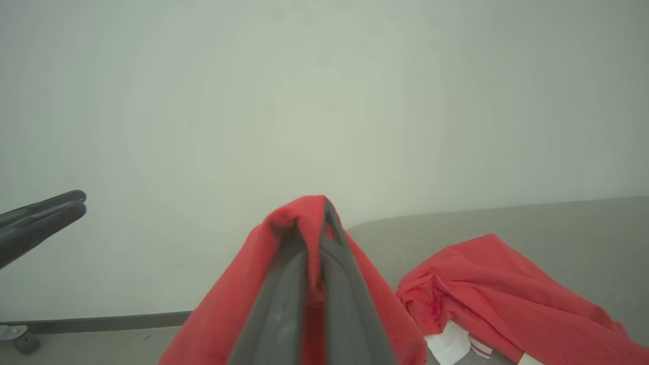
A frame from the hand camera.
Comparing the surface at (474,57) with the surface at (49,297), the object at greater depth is the surface at (49,297).
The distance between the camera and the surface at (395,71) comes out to 48.5 cm.
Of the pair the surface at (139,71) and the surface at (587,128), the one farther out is the surface at (587,128).
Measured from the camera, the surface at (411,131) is 53.4 cm away.
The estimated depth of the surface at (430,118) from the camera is 52.4 cm.
